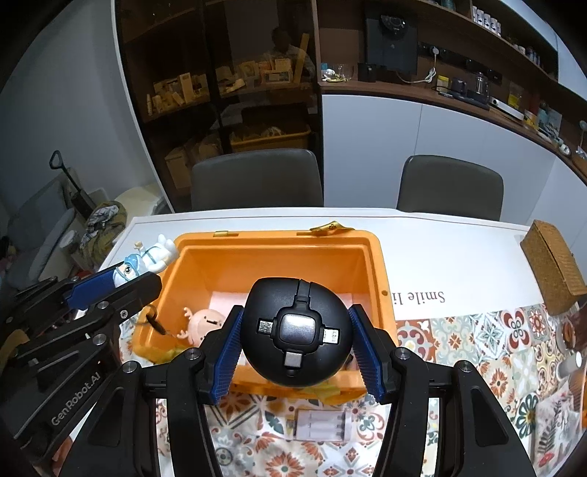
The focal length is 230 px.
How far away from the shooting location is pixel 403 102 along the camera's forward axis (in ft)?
2.083

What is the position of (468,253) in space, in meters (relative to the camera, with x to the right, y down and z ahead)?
(0.409, 0.001, 0.427)

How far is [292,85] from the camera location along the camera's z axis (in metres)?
0.724

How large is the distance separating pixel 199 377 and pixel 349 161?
0.909m

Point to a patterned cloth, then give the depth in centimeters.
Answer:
(477, 341), 29.2 centimeters

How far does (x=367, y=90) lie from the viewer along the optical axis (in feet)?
2.049

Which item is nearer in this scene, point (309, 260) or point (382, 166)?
point (309, 260)

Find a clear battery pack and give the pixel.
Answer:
(319, 426)

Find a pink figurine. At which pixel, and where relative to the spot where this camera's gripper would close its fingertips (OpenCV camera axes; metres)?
(206,325), offset (-0.135, 0.070, 0.173)

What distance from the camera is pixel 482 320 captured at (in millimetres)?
317

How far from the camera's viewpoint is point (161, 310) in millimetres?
248

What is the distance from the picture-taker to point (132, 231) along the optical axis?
581mm

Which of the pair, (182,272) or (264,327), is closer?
(264,327)

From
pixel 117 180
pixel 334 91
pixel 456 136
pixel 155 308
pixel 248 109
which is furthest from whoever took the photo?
pixel 117 180

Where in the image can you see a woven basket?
[552,272]

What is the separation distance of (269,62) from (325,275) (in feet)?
3.292

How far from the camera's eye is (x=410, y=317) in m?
0.350

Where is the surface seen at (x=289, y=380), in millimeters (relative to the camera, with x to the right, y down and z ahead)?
(-3, 57, 91)

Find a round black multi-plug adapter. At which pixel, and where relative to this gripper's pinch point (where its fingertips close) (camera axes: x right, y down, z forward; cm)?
(295,336), offset (-0.2, 0.0, -3.5)

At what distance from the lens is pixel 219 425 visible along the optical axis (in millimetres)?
252

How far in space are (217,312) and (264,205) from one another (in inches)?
14.46

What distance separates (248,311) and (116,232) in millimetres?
1335
